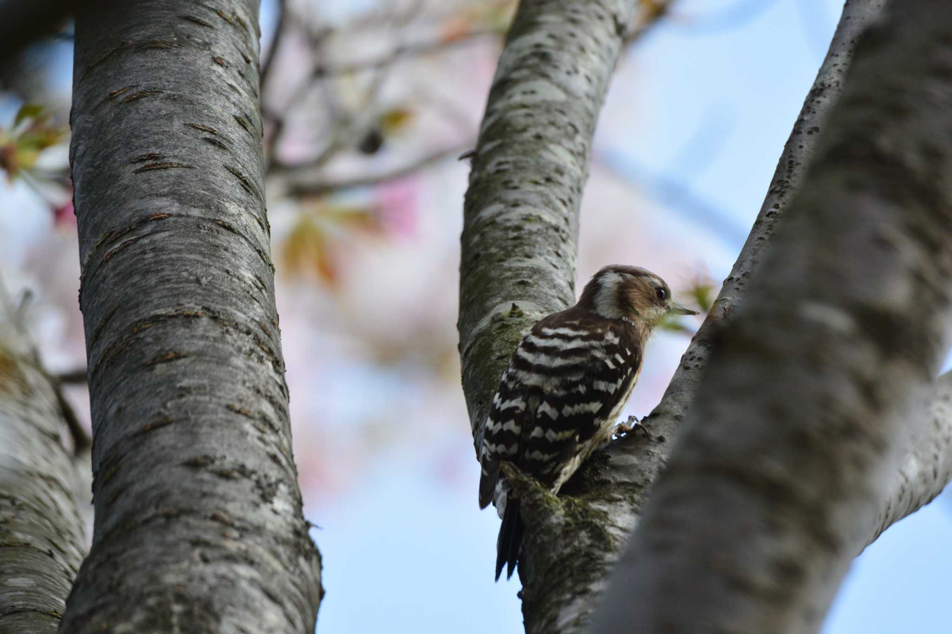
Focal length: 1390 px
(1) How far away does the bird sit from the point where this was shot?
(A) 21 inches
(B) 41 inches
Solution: A
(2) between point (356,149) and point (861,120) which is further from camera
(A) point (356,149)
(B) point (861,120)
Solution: A
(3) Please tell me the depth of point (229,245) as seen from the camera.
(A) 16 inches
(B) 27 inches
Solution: A
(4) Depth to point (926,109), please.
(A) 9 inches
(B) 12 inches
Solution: B
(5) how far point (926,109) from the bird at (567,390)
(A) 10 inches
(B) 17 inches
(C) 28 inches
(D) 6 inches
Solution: A
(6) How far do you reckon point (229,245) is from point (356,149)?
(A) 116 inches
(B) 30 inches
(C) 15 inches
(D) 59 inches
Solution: C
